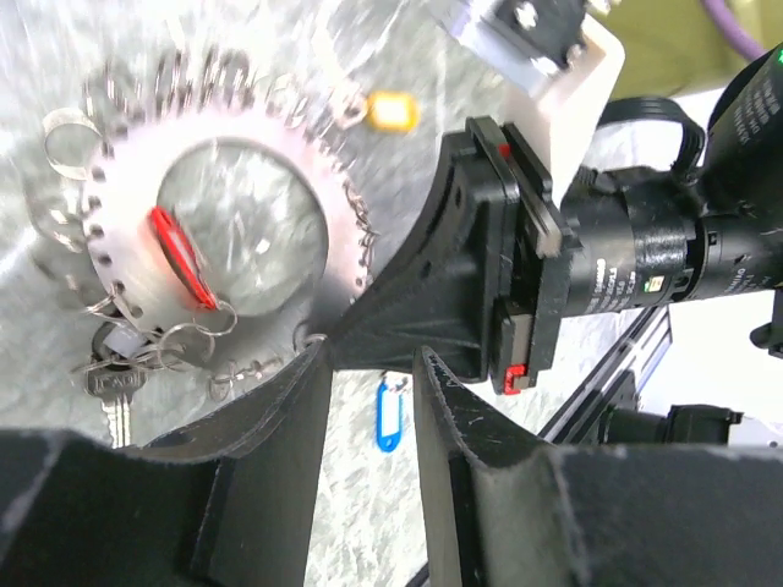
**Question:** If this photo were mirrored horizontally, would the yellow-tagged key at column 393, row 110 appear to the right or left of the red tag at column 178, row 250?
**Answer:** Left.

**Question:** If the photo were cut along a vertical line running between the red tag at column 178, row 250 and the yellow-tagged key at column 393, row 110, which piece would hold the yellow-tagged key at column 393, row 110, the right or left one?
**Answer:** Right.

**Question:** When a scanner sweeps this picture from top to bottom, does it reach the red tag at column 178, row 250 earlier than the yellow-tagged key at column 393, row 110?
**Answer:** No.

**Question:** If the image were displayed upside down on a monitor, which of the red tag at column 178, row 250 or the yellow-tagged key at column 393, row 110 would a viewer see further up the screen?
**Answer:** The red tag.

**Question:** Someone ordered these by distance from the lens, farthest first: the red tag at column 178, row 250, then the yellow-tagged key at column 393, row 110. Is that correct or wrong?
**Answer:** Wrong.

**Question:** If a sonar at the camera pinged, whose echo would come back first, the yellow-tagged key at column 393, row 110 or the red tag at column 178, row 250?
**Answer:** The red tag.

